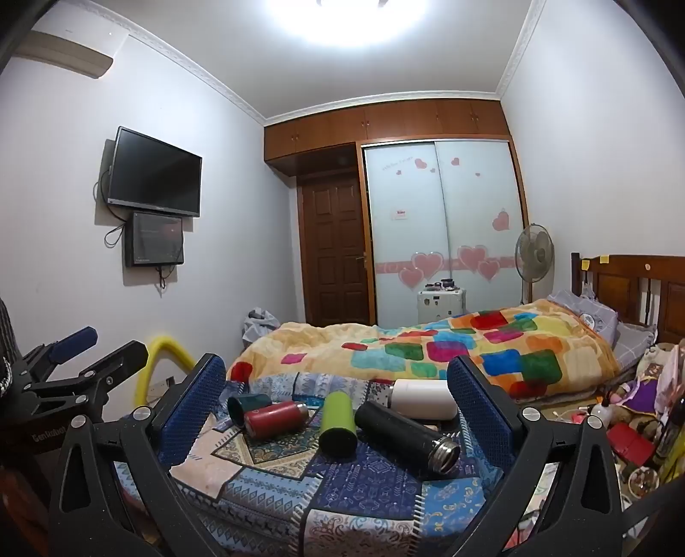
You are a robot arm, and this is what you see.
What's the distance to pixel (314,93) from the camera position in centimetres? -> The distance between the lens and pixel (314,93) is 206 centimetres.
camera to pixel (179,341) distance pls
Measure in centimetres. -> The distance between the camera and pixel (179,341) comes out to 141 centimetres.
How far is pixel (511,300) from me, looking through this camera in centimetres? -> The distance from the camera to pixel (511,300) is 199 centimetres.
